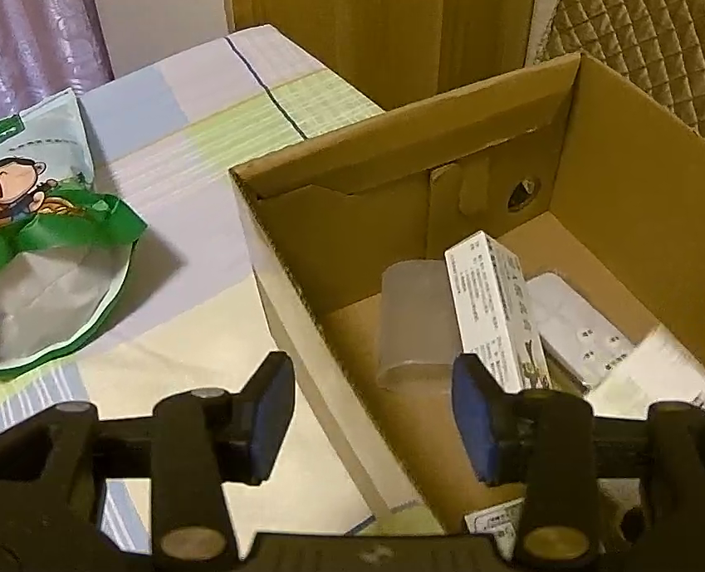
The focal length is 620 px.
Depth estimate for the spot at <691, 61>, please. ~590mm
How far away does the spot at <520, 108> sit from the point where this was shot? ~299mm
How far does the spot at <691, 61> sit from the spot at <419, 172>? ~492mm
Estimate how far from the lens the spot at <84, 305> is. ~338mm
